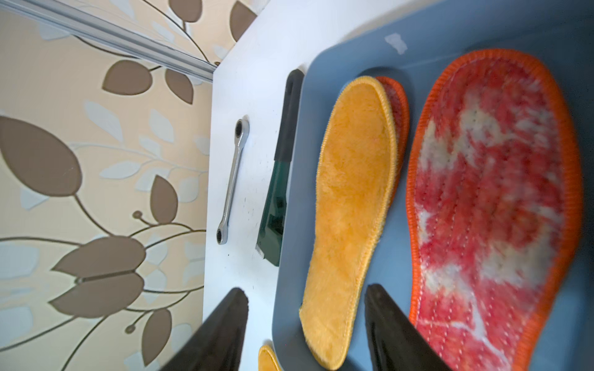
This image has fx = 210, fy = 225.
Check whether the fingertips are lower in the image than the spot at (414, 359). no
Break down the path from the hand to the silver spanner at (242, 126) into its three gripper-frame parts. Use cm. 10.1 cm left, then 1.0 cm up, then 28.3 cm forward
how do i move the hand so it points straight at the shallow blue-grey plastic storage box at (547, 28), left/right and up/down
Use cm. 12.2 cm right, then 10.6 cm up
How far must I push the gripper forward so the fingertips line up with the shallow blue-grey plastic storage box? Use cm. 6.3 cm
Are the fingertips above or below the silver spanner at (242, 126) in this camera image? below
